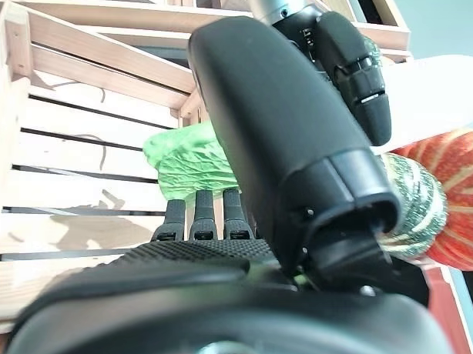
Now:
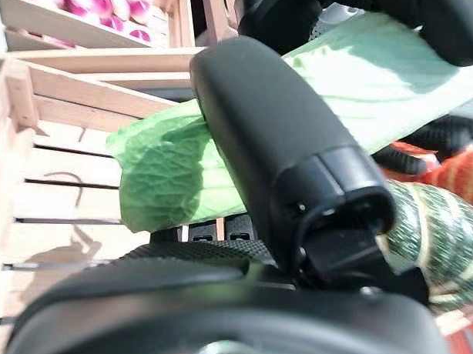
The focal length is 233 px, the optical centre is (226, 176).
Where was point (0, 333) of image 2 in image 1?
[4, 268]
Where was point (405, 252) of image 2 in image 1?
hidden
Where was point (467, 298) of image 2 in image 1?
[418, 249]
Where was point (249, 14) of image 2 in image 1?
out of view
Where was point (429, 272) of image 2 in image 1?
hidden
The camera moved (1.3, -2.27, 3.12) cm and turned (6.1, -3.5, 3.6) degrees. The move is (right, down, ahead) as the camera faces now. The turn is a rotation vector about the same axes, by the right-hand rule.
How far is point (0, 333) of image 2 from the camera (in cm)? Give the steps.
Match in image 1: (4, 268)
Lens distortion: too large to triangulate
Depth ≈ 31.3 cm
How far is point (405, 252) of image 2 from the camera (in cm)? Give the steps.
Match in image 1: hidden, so can't triangulate
Depth ≈ 23.9 cm
